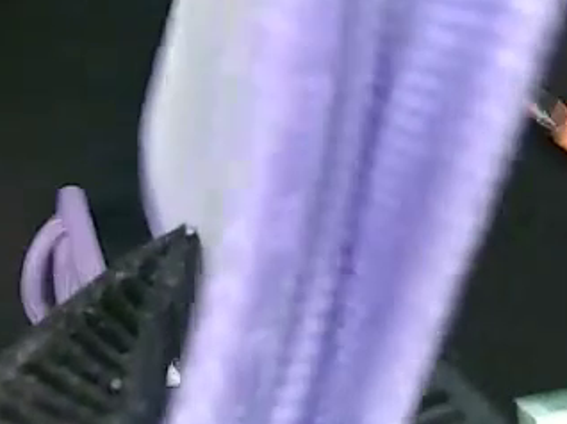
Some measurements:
- Quick one: depth of the point at [555, 250] (centimeters)? Number only.
= 28.3
- Could you estimate how far the point at [73, 116] is from the camera (centimeters)? Number only.
= 25.5
- What is the depth value of the point at [491, 241] (centimeters)? Number only.
= 28.0
- Distance of the point at [519, 414] from the lens (centimeters)? Number only.
= 29.2
- What's the distance from my viewpoint to the point at [56, 293] (centimeters)? Number only.
= 26.2
- Compute the depth of the point at [90, 63] in camera coordinates. In centimeters, please. Number only.
= 25.3
